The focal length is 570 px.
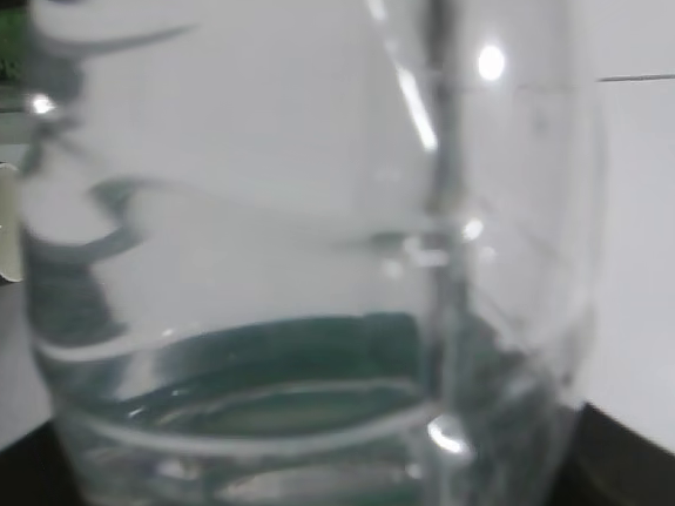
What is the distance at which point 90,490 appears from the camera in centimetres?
6.8

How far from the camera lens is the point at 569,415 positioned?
8.7 centimetres

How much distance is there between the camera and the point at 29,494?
2.54 inches

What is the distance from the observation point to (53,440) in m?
0.078

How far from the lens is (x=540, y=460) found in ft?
0.234

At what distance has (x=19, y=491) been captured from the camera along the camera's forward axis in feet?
0.215

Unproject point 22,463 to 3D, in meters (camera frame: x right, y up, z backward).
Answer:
(-0.039, -0.026, -0.072)

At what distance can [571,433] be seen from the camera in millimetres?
78

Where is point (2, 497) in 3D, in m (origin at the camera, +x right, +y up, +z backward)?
(-0.037, -0.027, -0.064)

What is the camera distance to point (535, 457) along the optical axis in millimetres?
73

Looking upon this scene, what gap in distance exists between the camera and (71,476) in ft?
0.227
